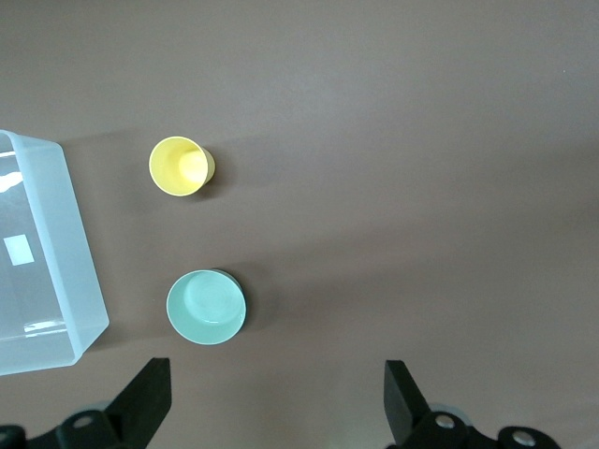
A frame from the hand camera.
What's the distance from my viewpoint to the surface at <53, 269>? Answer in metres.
about 0.477 m
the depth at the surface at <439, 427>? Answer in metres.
about 0.100 m
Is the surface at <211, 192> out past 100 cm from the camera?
nope
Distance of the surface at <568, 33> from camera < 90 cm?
yep
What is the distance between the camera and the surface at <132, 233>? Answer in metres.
about 0.571 m
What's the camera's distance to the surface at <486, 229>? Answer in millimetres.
about 566 mm
